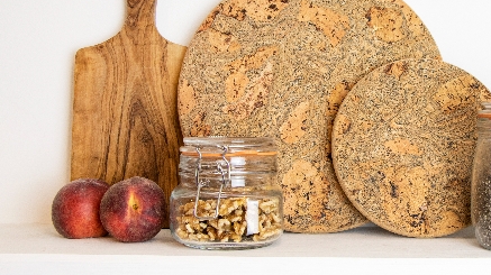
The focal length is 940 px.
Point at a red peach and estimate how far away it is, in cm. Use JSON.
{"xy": [134, 210], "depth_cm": 96.7}
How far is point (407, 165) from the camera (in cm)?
101.8
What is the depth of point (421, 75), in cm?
103.7
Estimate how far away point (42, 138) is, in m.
1.098
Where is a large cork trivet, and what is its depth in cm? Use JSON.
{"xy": [294, 73], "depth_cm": 106.2}
